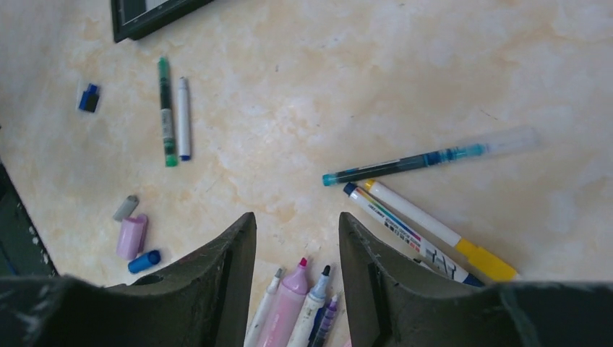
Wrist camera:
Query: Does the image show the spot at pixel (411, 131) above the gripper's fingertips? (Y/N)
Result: Y
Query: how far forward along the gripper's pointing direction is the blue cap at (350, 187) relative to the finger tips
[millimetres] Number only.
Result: 63
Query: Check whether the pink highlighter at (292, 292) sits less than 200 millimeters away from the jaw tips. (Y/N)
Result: Y
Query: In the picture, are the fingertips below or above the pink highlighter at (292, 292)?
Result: above
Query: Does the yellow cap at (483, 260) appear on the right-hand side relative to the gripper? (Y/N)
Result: Y
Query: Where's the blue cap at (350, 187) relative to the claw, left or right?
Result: right
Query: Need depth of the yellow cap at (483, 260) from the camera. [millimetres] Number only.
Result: 194
